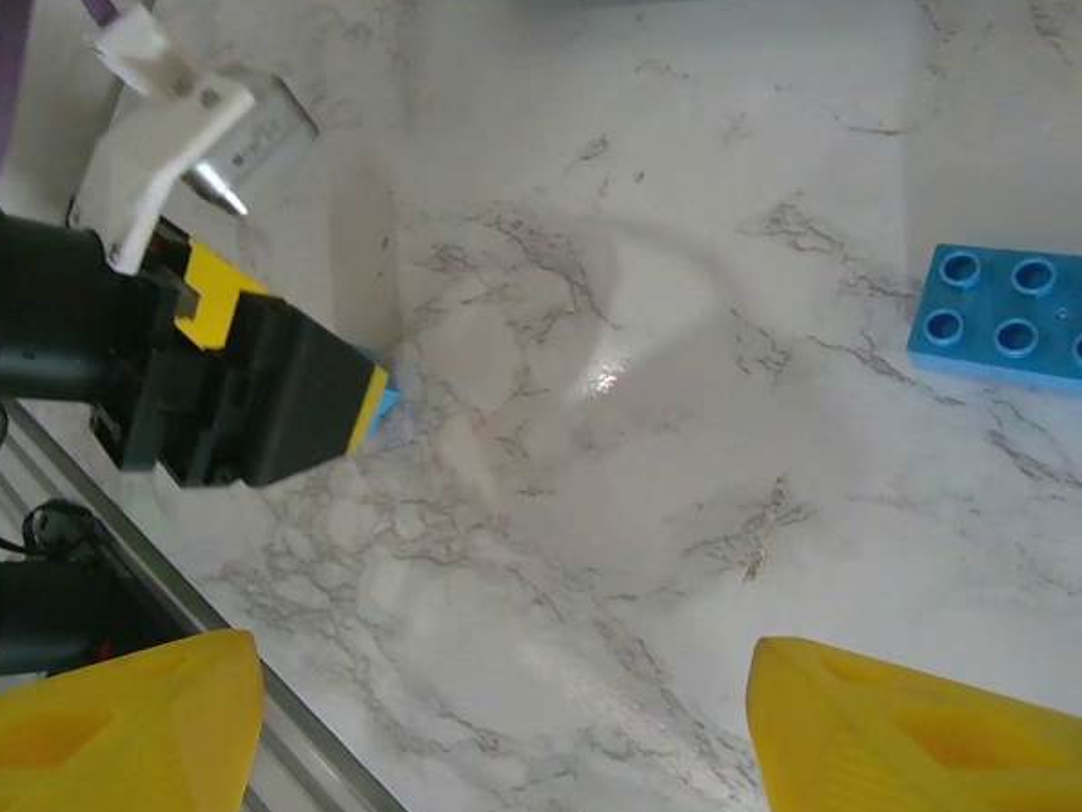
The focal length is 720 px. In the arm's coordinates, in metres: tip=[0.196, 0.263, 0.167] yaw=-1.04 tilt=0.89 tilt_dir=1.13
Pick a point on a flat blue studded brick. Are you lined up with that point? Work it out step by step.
Flat blue studded brick: at (1004, 316)
Where the gripper would land if it went straight down: (798, 628)
Error right in the picture ≈ 0.064 m
Error up in the picture ≈ 0.078 m
Picture right, in the arm's axes = (cos(yaw), sin(yaw)) = (cos(-1.04), sin(-1.04)) = (0.506, -0.862)
Picture up, in the arm's axes = (-sin(yaw), cos(yaw)) = (0.862, 0.506)
Move = error right × picture right + error up × picture up = 0.064 × (0.506, -0.862) + 0.078 × (0.862, 0.506) = (0.100, -0.016) m
Target = tip + move = (0.196, 0.263) + (0.100, -0.016) = (0.296, 0.247) m
Length of the move = √(0.100² + (-0.016)²) = 0.101 m
Lined up (within 0.02 m)? 0.101 ≥ 0.02, so no
